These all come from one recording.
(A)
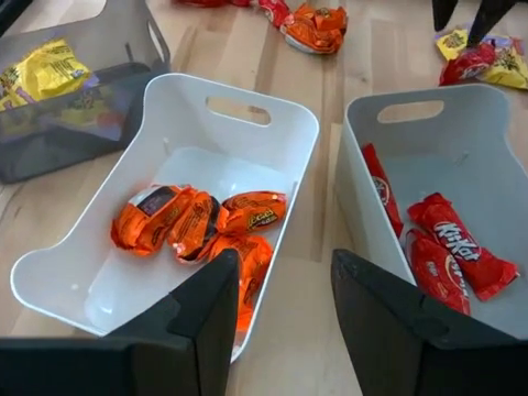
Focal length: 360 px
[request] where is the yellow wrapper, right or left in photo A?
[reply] Left.
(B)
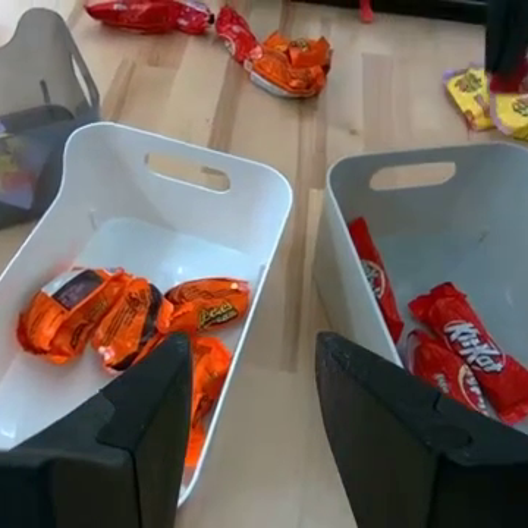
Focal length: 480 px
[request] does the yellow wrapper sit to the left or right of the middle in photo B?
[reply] Right.
